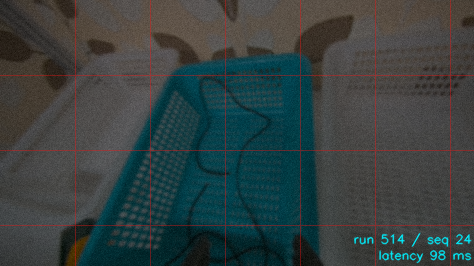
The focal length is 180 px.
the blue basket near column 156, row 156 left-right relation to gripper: left
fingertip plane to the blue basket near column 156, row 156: 7.6 in
